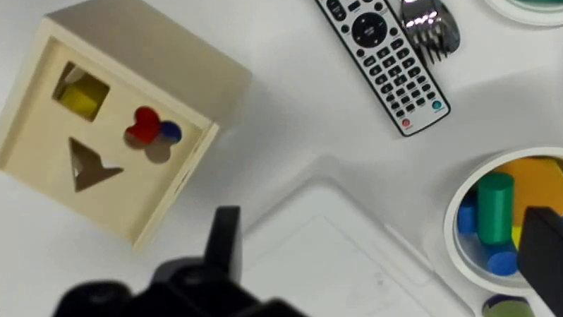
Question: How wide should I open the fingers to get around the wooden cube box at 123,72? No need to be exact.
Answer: Roughly 140mm

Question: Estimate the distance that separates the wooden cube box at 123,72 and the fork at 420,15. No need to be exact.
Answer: Roughly 249mm

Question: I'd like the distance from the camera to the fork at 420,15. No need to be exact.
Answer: Roughly 437mm

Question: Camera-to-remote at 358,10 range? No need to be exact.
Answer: Roughly 433mm

